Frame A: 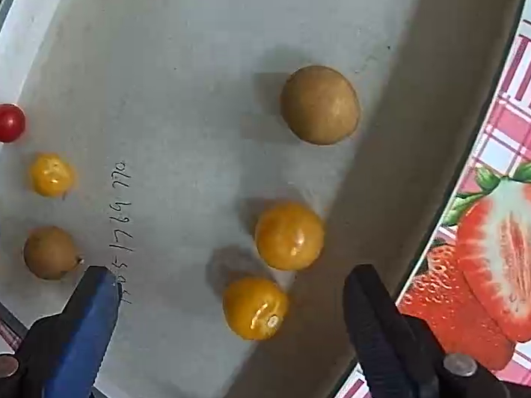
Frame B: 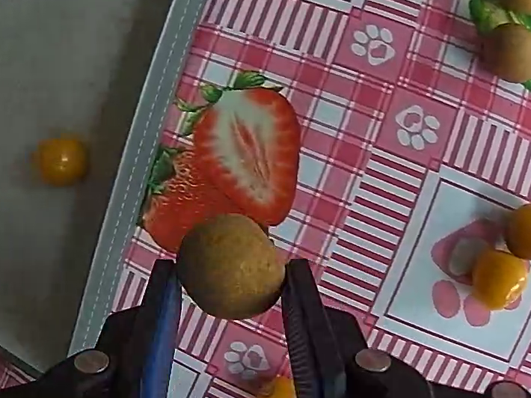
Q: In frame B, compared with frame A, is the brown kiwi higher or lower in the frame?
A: lower
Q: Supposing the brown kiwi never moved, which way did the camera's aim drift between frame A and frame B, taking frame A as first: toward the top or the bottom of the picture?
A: the top
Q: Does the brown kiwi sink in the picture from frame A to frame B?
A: yes
